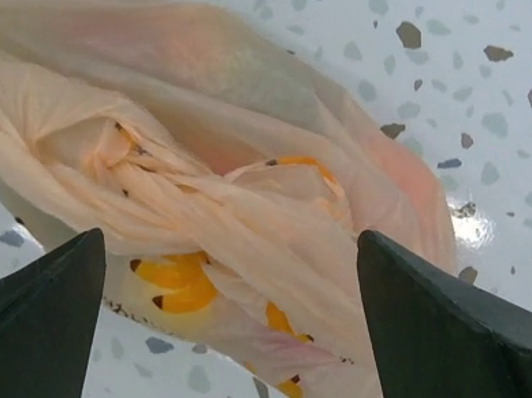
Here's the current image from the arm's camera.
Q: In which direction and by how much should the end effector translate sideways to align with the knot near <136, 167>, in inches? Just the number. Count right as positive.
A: -1.7
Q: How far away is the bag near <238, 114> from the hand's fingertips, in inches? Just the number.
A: 5.5
